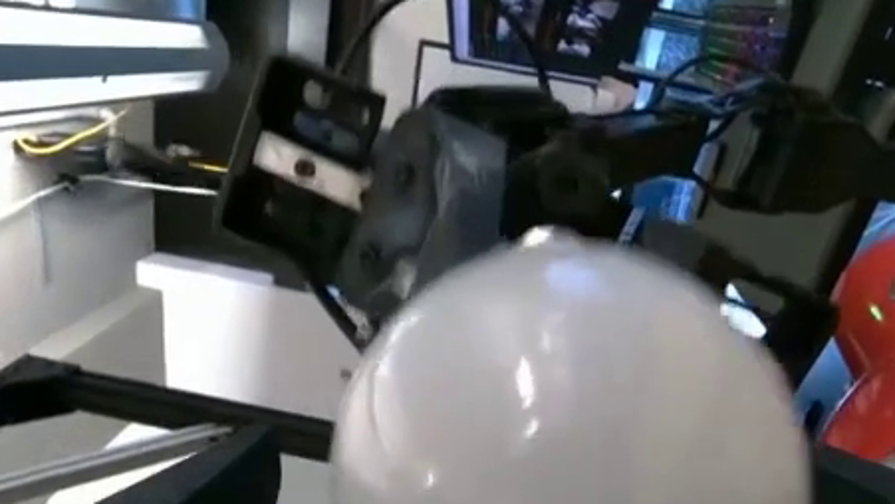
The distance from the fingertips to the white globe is three centimetres.
